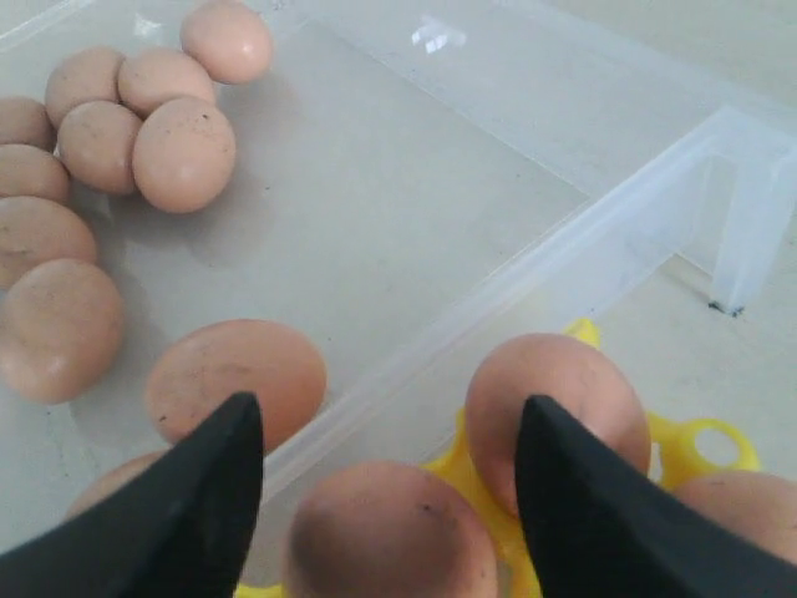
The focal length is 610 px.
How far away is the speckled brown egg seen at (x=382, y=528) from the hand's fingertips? 16 mm
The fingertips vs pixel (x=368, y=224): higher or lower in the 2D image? lower
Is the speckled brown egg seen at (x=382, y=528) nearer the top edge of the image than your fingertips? no
